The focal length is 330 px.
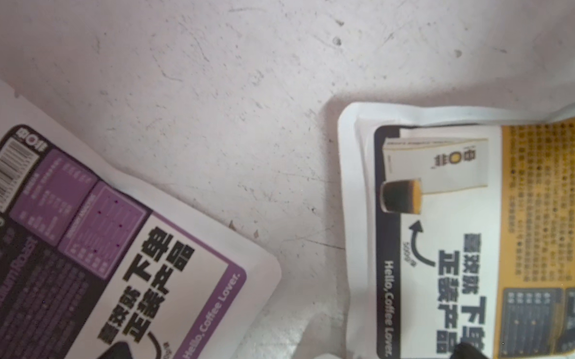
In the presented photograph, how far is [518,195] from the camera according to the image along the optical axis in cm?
10.8

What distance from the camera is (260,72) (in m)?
0.116

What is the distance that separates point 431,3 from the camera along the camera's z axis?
0.114 m

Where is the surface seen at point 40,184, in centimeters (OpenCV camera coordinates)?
(-8.4, 0.2, 11.1)

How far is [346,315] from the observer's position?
0.412 feet

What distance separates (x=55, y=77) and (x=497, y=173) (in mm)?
156

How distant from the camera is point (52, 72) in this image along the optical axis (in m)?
0.117

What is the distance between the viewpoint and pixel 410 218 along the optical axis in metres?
0.112

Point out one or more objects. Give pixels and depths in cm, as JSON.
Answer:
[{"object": "purple pouch", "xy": [62, 274], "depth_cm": 11.3}, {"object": "orange pouch", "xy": [513, 234], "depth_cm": 10.9}]

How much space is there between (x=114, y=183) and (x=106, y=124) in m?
0.022

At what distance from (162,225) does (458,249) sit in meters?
0.102

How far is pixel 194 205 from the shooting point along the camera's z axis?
121 millimetres

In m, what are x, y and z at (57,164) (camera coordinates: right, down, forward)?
(-0.078, -0.005, 0.111)

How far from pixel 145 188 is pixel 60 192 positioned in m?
0.028

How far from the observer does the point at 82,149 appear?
0.110m
